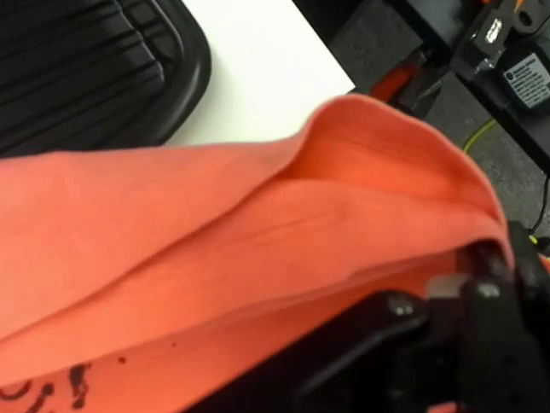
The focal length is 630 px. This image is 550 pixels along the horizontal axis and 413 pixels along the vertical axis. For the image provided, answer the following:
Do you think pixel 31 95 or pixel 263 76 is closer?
pixel 31 95

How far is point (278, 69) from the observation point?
325 mm

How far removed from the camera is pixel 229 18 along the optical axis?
0.325m

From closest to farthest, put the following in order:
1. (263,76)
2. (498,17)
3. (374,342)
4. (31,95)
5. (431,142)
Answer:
(374,342) < (431,142) < (31,95) < (263,76) < (498,17)

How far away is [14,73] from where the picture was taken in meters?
0.285

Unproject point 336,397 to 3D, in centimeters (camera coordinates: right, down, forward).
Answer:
(1.0, 3.1, 10.1)

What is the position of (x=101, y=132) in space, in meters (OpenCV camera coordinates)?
(-0.074, -0.032, 0.287)

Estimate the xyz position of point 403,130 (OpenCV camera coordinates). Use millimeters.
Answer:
(38, -23, 182)

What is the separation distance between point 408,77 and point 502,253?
14.56 inches

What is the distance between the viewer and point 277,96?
321mm

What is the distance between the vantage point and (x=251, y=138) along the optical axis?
311 millimetres

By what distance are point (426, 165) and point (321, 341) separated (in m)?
0.089

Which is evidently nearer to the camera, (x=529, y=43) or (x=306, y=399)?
(x=306, y=399)

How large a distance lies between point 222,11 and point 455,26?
16.8 cm

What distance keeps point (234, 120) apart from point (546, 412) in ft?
0.806

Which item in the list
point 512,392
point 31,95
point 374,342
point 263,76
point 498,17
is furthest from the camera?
point 498,17

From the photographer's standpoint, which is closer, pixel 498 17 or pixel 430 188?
pixel 430 188

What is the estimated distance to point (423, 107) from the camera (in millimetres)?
419

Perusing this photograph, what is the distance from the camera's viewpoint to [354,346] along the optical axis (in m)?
0.107

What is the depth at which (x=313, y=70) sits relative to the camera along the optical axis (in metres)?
0.331

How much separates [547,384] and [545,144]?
0.349m

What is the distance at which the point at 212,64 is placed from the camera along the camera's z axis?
316mm
